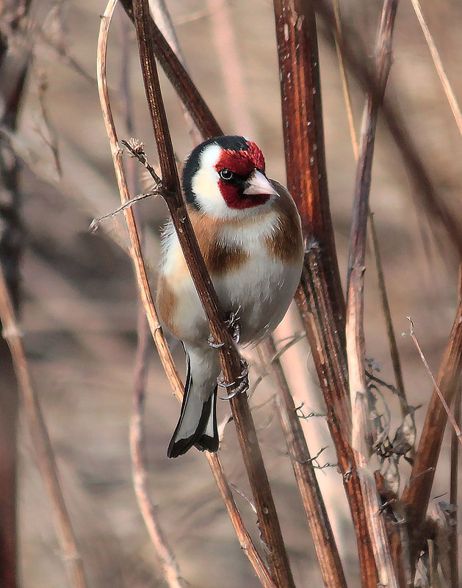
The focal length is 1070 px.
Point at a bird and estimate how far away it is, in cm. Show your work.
Position in the image: (233, 265)
Edge pixels: (196, 445), (249, 139)
Span in pixels = √((249 - 196)² + (445 - 139)²) = 311 px
Real span ≈ 11.8 cm
Distance = focal length × real span / span in pixels = 1070 × 11.8 / 311 = 40.6 cm
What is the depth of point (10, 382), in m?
0.419
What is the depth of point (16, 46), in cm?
39.9
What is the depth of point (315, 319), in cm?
34.6
